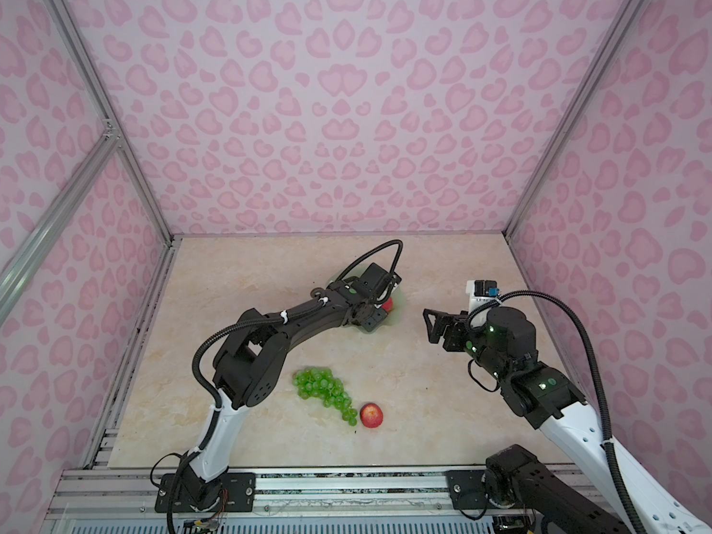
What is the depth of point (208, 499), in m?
0.658
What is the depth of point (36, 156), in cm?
72.3
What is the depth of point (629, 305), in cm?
80.8
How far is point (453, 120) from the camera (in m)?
0.966
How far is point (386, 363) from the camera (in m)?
0.935
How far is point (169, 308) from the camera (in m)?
1.057
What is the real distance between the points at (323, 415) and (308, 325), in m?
0.363
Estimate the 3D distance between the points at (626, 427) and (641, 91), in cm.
74.1
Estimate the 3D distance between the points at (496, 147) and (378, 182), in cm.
34.3
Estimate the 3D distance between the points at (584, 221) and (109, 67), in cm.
124.7
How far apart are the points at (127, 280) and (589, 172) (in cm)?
129.4
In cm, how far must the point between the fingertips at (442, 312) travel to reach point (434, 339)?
9.6
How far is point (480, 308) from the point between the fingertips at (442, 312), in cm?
14.2
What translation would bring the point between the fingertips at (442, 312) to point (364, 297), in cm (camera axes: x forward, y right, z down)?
-6.5, -17.6, -3.7
